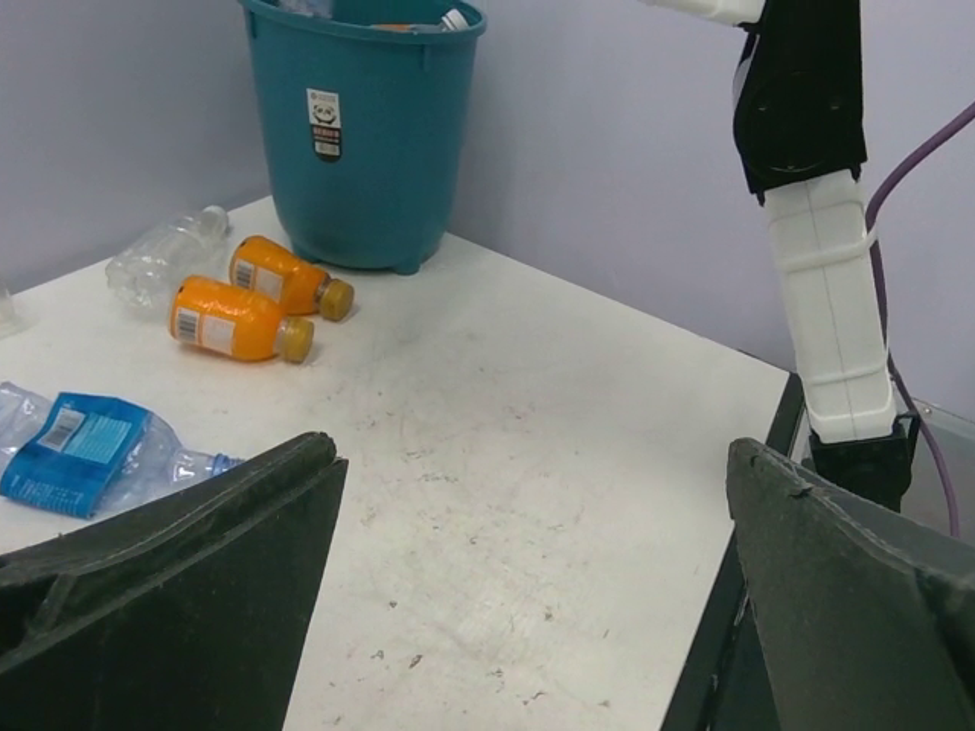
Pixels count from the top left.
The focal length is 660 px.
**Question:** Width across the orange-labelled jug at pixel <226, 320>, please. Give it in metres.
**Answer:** approximately 0.062 metres

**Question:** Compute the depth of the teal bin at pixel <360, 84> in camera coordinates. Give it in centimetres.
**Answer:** approximately 59.8 centimetres

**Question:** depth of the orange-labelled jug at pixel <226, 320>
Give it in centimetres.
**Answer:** approximately 58.1 centimetres

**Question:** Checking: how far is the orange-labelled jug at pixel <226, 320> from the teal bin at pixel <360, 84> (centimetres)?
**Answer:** approximately 24.5 centimetres

